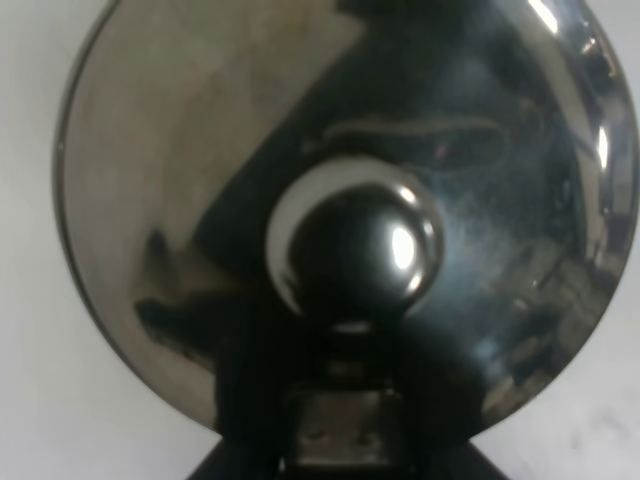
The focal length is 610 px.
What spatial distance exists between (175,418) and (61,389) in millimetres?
53

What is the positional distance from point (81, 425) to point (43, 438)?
0.065 ft

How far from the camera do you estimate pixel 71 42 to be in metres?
0.251

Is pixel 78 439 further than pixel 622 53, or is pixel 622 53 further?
pixel 78 439

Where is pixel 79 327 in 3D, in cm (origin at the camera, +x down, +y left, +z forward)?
(3.7, 10.3, 26.2)

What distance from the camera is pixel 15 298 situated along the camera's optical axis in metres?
0.264

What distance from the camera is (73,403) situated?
267 mm

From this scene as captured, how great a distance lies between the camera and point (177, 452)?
26.2 centimetres

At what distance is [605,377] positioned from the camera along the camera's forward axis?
0.236 metres

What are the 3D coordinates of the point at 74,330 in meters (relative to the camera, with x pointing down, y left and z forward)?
(0.039, 0.105, 0.263)

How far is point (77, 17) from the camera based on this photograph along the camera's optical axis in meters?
0.250

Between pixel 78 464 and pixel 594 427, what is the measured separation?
0.708 feet

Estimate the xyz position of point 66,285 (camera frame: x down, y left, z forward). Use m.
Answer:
(0.019, 0.108, 0.261)

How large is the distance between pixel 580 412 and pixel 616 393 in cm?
1.5

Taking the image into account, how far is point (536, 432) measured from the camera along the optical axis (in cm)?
24.1

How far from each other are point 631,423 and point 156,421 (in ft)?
0.626

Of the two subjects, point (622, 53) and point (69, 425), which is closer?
point (622, 53)

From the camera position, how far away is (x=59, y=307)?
262 millimetres

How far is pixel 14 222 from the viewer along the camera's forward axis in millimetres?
261

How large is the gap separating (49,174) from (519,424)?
0.711 feet
